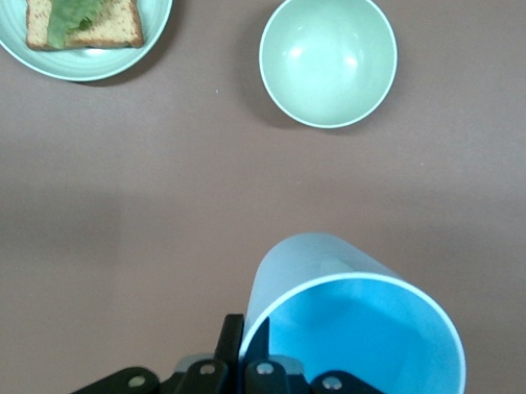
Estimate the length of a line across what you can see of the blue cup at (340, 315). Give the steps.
Actual span ≈ 8.0 cm
Edges: (253, 285), (463, 357)
Span in the image = √((463 - 253)² + (357 - 285)²) = 222 px
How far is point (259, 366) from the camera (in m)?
0.119
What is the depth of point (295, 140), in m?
0.453
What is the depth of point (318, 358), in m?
0.196
